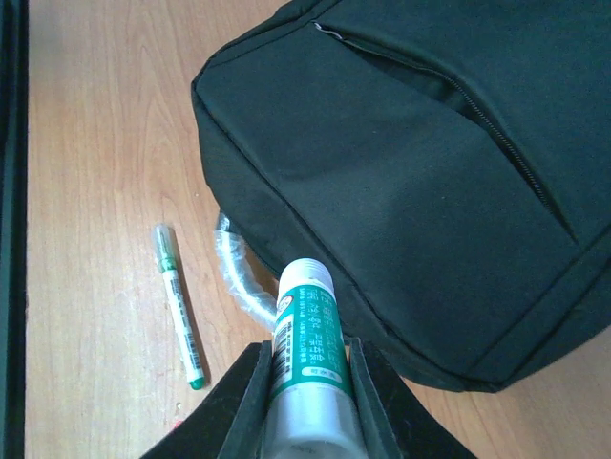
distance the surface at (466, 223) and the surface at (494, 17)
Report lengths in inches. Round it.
It comes to 5 inches.
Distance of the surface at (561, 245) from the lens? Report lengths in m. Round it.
The depth is 0.20 metres.
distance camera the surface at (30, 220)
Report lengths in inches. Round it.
Roughly 13 inches.
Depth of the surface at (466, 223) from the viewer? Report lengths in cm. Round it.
Its depth is about 19 centimetres.
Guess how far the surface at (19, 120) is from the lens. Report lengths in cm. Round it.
Roughly 37 centimetres from the viewpoint.
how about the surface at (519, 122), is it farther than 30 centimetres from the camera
No
